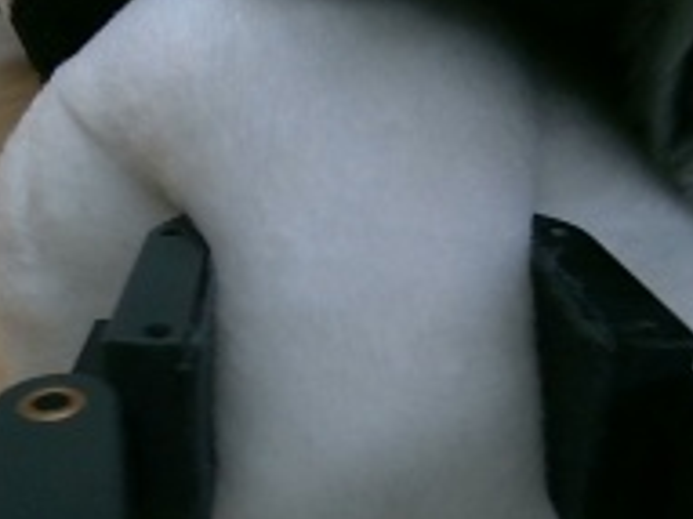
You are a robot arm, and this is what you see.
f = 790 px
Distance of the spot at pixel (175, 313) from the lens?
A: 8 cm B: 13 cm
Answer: A
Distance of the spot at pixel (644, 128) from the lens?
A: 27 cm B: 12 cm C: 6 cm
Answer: B
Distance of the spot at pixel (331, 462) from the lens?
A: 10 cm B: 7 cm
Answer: A
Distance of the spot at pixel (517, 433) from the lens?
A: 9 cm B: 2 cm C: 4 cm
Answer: A
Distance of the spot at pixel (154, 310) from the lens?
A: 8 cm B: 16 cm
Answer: A
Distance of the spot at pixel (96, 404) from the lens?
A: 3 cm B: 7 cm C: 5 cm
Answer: B
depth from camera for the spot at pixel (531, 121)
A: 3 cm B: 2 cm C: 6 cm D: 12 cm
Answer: D
